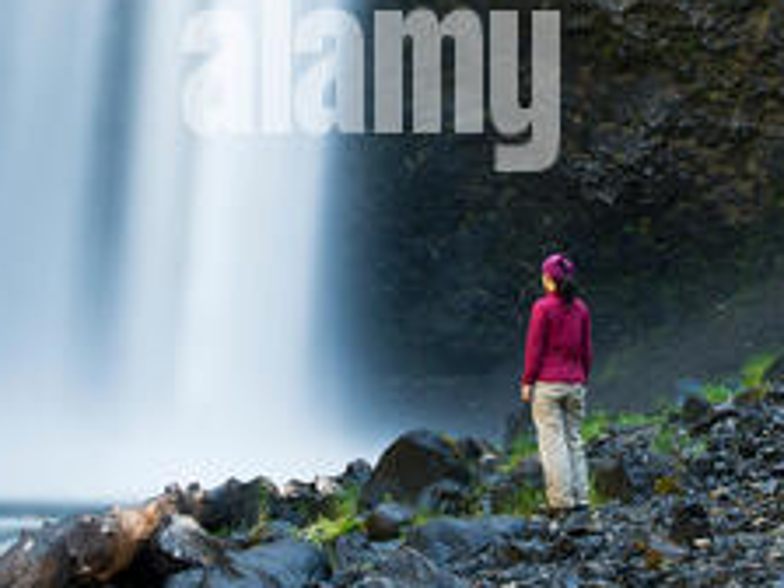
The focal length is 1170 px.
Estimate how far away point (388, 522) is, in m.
7.574
